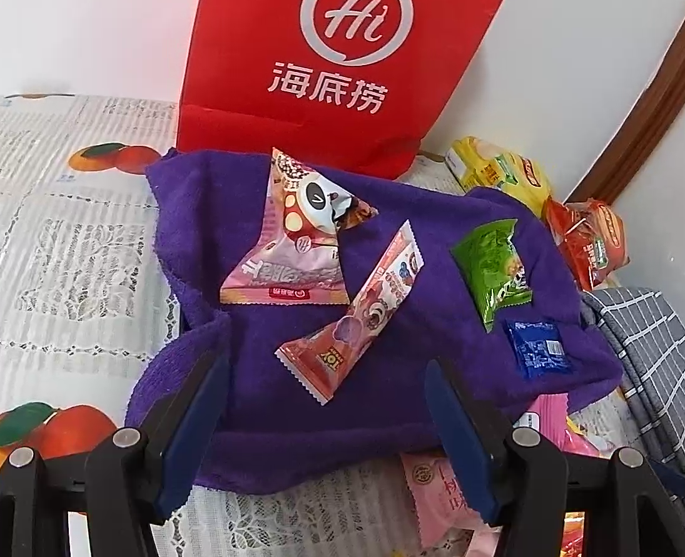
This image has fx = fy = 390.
(1) Is the pink triangular packet at pixel column 292, row 241 nearer to the point the photo was taken from than the point at column 442, row 327? Yes or no?
Solution: yes
(2) what's the real distance the green packet at pixel column 498, row 266 to the long pink stick packet at pixel column 355, row 323
Solution: about 14.1 cm
(3) Could you estimate how far the long pink stick packet at pixel column 355, row 323 is from the camera?
Solution: about 21.1 cm
(4) is the green packet at pixel column 498, row 266 behind the purple towel at pixel column 395, row 392 depth-wise
Yes or no?
Solution: yes
(5) Which one is more in the foreground, the point at column 100, row 141 or the red paper bag at pixel column 351, row 16?
Solution: the red paper bag at pixel column 351, row 16
